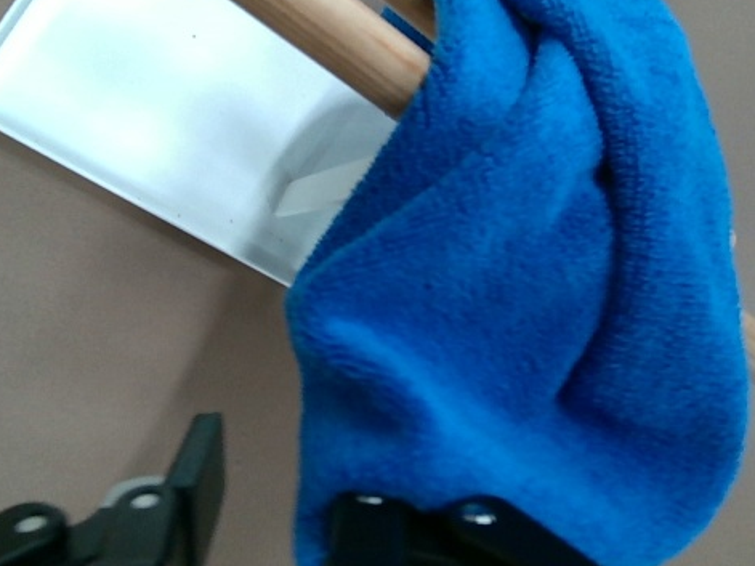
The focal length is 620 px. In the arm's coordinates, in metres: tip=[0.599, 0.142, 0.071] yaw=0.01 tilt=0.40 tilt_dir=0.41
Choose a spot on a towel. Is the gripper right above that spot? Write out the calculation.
Towel: at (512, 311)
Spot straight below the gripper: (214, 389)
Gap right in the image ≈ 0.028 m
Gap up in the image ≈ 0.039 m
Image right, in the arm's axes = (cos(yaw), sin(yaw)) = (cos(0.01), sin(0.01)) = (1.000, 0.010)
Image up, in the arm's axes = (-sin(yaw), cos(yaw)) = (-0.010, 1.000)
Move = gap right × image right + gap up × image up = 0.028 × (1.000, 0.010) + 0.039 × (-0.010, 1.000) = (0.028, 0.039) m
New position = tip + move = (0.599, 0.142) + (0.028, 0.039) = (0.627, 0.181) m
Distance to move = √(0.028² + 0.039²) = 0.048 m
Lined up (within 0.02 m)? 0.048 ≥ 0.02, so no
